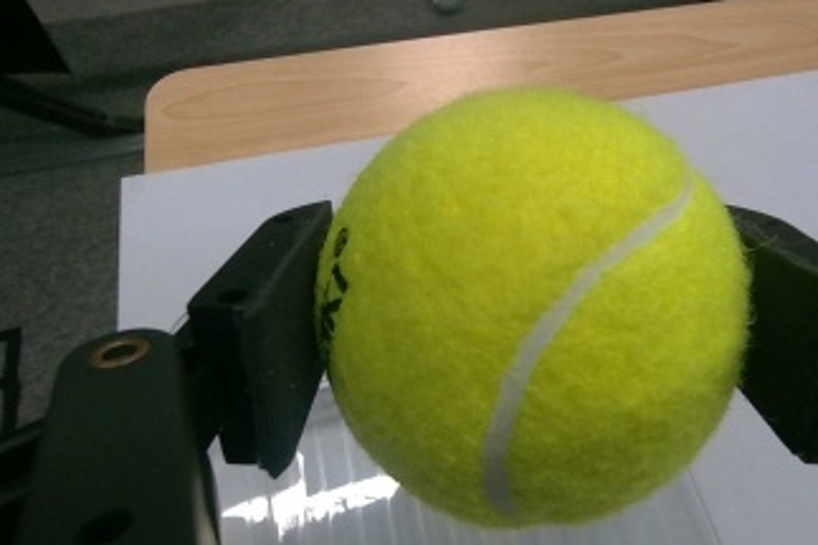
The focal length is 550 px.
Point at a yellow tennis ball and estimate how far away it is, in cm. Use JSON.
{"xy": [535, 300], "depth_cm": 5.4}
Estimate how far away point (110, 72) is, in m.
1.266
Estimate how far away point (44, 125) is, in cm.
123.4
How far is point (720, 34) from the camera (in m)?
0.386
